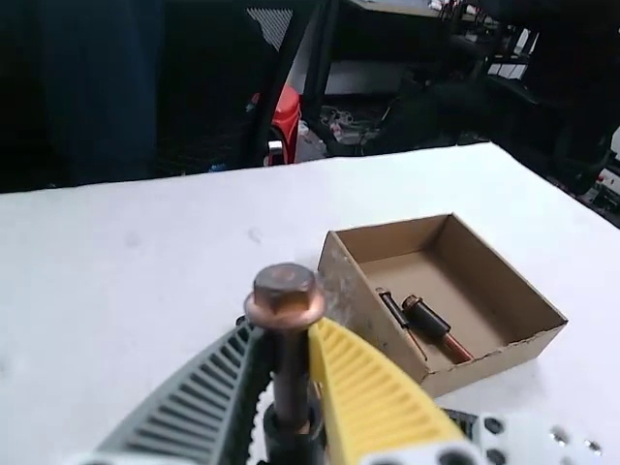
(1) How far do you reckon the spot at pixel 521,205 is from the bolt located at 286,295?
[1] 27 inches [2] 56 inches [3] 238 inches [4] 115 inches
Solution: [1]
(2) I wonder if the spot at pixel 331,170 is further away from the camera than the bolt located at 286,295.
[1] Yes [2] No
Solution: [1]
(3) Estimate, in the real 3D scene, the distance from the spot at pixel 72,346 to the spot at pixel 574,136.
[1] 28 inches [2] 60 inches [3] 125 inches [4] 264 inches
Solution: [2]
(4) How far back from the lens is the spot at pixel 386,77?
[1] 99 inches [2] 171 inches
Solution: [1]
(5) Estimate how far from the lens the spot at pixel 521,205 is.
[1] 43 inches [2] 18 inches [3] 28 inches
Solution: [3]
